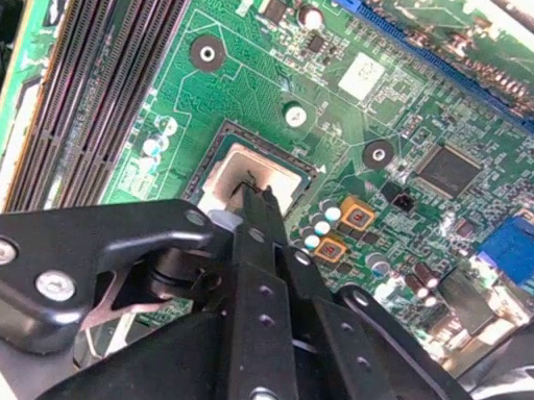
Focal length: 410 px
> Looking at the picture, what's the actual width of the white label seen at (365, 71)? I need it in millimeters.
roughly 11 millimeters
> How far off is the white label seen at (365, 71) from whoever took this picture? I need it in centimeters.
roughly 14.5 centimeters
